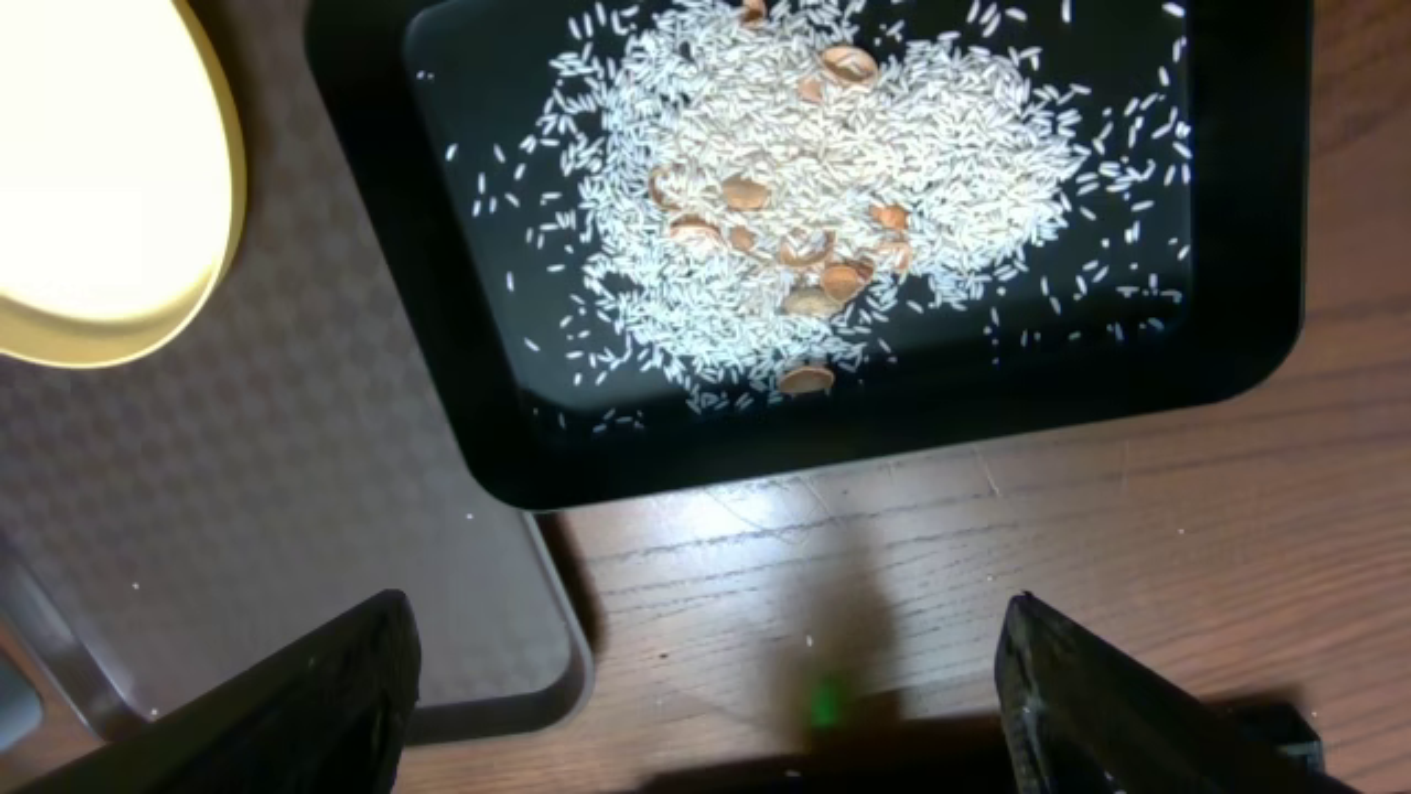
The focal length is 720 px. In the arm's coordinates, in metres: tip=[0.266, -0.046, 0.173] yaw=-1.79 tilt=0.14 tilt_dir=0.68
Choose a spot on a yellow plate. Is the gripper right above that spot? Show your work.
Yellow plate: at (120, 131)
Where the gripper would land: (756, 324)
Error right in the picture ~ -0.247 m
Error up in the picture ~ 0.068 m
Picture right, in the arm's axes = (cos(yaw), sin(yaw)) = (cos(-1.79), sin(-1.79)) = (-0.217, -0.976)
Picture up, in the arm's axes = (-sin(yaw), cos(yaw)) = (0.976, -0.217)
Move = error right * picture right + error up * picture up = -0.247 * (-0.217, -0.976) + 0.068 * (0.976, -0.217) = (0.120, 0.226) m
Target = tip + move = (0.266, -0.046) + (0.120, 0.226) = (0.386, 0.180) m
Distance to move = sqrt(0.120**2 + 0.226**2) = 0.256 m
Lined up (within 0.02 m)? 0.256 >= 0.02, so no
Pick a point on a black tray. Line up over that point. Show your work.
Black tray: at (1070, 378)
Where the gripper would land: (756, 324)
Error right in the picture ~ 0.112 m
Error up in the picture ~ -0.013 m
Picture right, in the arm's axes = (cos(yaw), sin(yaw)) = (cos(-1.79), sin(-1.79)) = (-0.217, -0.976)
Picture up, in the arm's axes = (-sin(yaw), cos(yaw)) = (0.976, -0.217)
Move = error right * picture right + error up * picture up = 0.112 * (-0.217, -0.976) + (-0.013) * (0.976, -0.217) = (-0.037, -0.106) m
Target = tip + move = (0.266, -0.046) + (-0.037, -0.106) = (0.229, -0.152) m
Distance to move = sqrt((-0.037)**2 + (-0.106)**2) = 0.112 m
Already lined up (within 0.02 m)? 0.112 >= 0.02, so no
